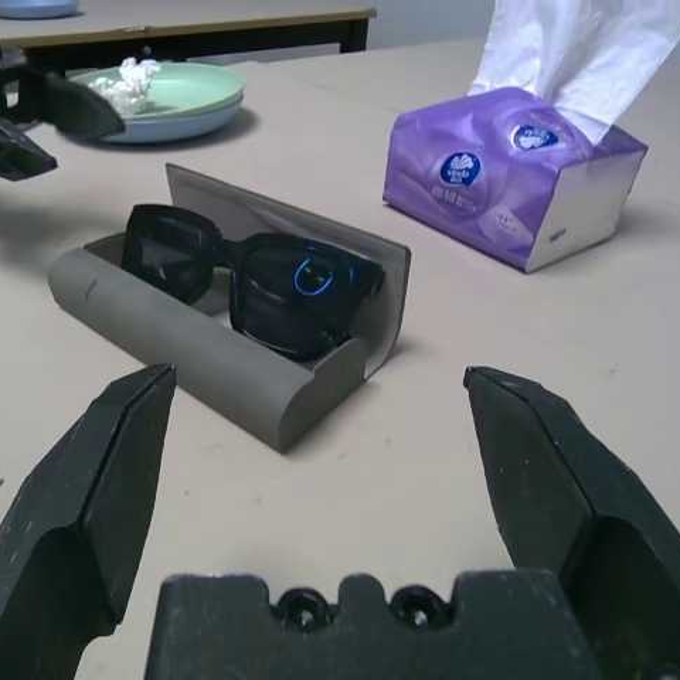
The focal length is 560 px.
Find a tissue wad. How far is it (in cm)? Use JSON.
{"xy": [490, 169], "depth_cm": 31.8}
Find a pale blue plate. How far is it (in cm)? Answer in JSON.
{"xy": [145, 131], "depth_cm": 47.7}
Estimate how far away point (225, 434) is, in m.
0.216
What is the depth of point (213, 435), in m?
0.215
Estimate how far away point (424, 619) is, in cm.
6.1
